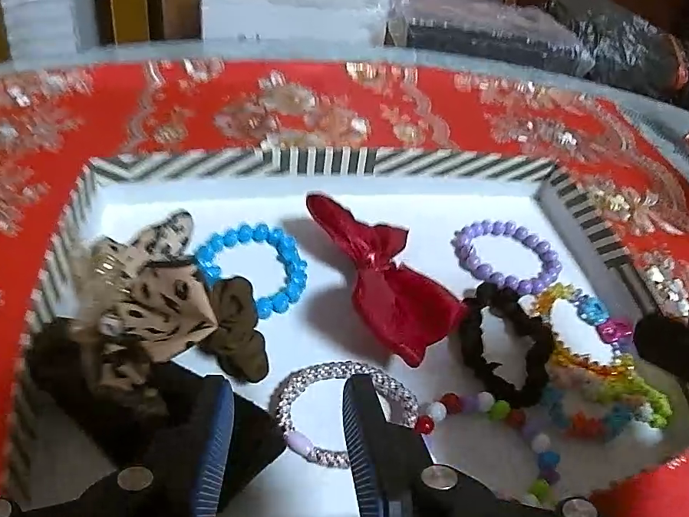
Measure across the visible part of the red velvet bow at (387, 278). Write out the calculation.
Actual size ≈ 9.8 cm
Edge pixels: (324, 195), (435, 342)
Apparent size = √((435 - 324)² + (342 - 195)²) = 184 px
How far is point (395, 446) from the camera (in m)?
0.087
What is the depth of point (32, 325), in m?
0.185
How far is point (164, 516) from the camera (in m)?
0.074
